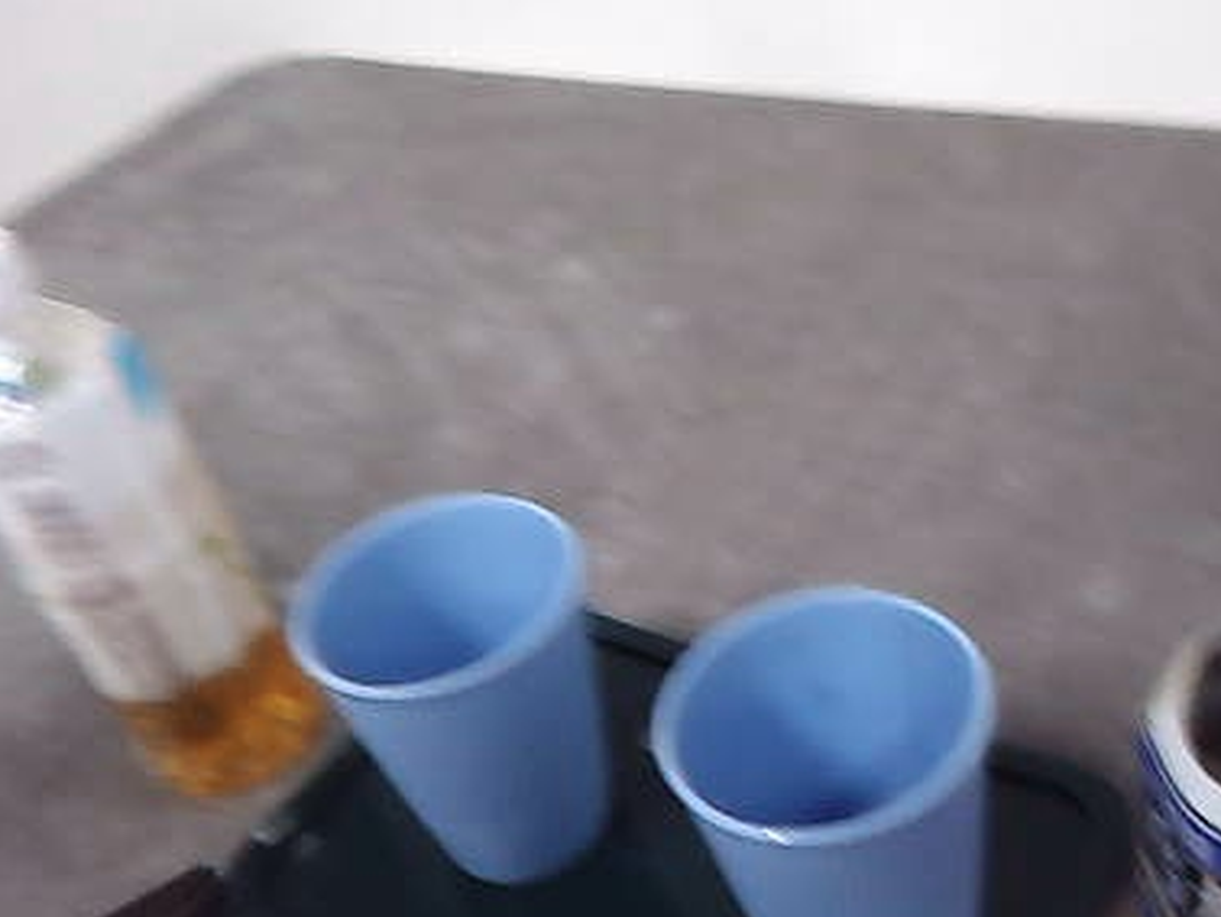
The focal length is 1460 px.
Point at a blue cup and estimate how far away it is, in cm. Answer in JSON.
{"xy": [821, 727], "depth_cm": 41.2}
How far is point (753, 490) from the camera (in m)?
0.598
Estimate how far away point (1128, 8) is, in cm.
72.6
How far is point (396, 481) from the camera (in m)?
0.647
